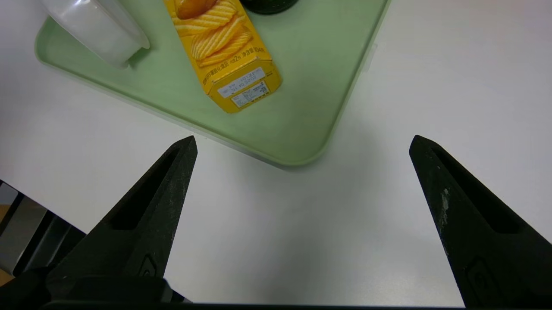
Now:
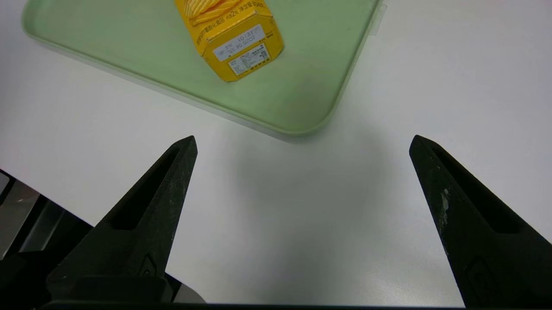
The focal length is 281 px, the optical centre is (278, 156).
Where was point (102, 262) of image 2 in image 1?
on the gripper
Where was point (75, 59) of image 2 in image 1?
[85, 85]
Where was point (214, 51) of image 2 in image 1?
[218, 90]
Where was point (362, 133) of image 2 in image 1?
[354, 164]
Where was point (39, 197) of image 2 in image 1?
[47, 212]
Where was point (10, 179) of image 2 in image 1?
[18, 193]
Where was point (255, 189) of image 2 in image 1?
[255, 214]
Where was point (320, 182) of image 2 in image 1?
[315, 209]
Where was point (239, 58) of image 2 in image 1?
[241, 94]
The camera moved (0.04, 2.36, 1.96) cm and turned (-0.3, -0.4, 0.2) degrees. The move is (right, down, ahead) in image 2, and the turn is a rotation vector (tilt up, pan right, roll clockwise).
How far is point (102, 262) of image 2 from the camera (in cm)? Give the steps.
Same point in image 1: it moves with the camera, so can't triangulate
Depth by eye ≈ 6.3 cm
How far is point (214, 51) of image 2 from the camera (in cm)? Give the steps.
Same point in image 1: (218, 90)
Lens distortion: small
Without the rotation = (218, 90) rotated by (0.3, 0.4, -0.2) degrees = (220, 89)
Disparity in y = 89 - 51 = 38 px
Pixels from centre = 89 - 156 = -67 px
Depth = (focal length · move down - pixels from centre · move ahead) / disparity = (281 · 2.36 - (-67) · 1.96) / 38 = (663.16 - (-131.32)) / 38 = 794.48 / 38 = 20.9 cm
